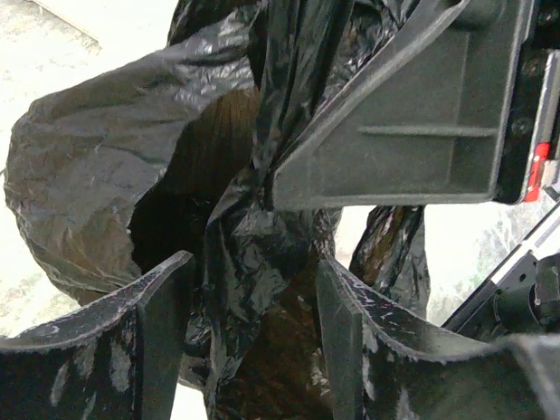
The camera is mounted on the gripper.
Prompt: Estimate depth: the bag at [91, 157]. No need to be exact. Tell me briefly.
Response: Estimated at 15 centimetres.

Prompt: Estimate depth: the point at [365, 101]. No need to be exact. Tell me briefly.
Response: Estimated at 12 centimetres.

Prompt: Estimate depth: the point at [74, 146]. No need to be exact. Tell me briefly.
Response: Estimated at 15 centimetres.

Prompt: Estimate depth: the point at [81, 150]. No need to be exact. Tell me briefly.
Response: Estimated at 15 centimetres.

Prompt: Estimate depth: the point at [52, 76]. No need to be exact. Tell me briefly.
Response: Estimated at 48 centimetres.

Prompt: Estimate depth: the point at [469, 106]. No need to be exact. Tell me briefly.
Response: Estimated at 13 centimetres.

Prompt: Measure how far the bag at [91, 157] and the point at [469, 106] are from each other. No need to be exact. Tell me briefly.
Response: Around 14 centimetres, point to point.

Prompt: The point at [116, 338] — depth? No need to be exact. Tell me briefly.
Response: 7 centimetres or so.

